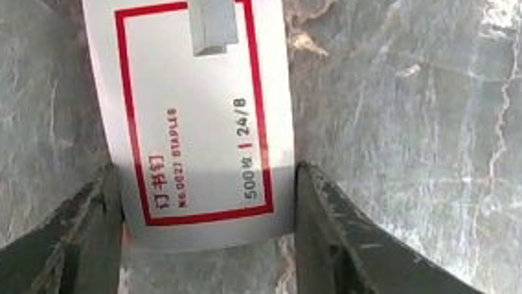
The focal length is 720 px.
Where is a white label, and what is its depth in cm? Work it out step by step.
Location: (197, 124)
Endpoints: (97, 84), (285, 58)
Size in the image = √((285 - 97)² + (84 - 58)²) = 190 px
True size ≈ 3.6 cm
Distance = focal length × true size / size in the image = 720 × 3.6 / 190 = 13.6 cm
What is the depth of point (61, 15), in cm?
15.4
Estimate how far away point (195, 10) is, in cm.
13.7
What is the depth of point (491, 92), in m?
0.15
